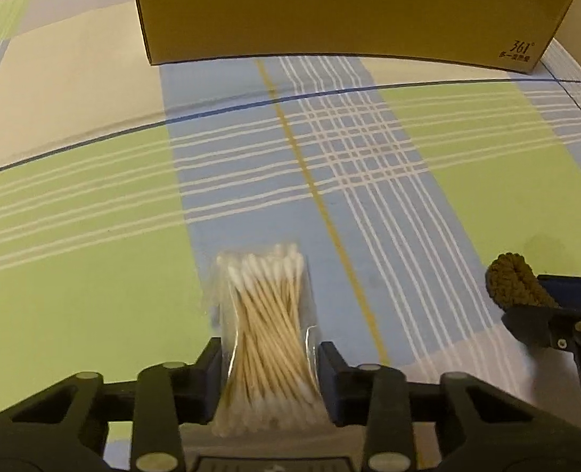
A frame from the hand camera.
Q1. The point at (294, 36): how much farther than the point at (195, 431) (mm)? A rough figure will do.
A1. 109 mm.

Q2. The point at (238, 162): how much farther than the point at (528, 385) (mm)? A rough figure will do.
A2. 49 mm.

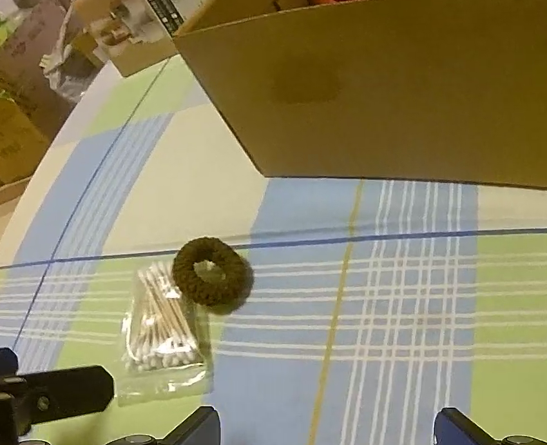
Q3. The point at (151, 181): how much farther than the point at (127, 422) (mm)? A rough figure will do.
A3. 145 mm.

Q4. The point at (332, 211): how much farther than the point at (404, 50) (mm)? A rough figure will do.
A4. 92 mm.

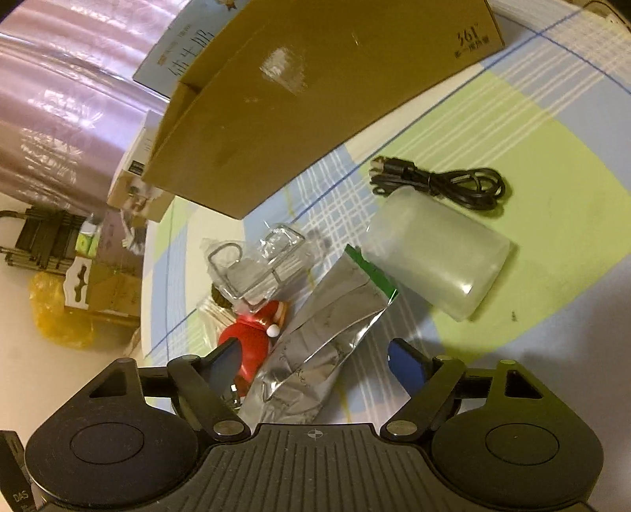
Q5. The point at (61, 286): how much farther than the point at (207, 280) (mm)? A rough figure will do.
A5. 751 mm.

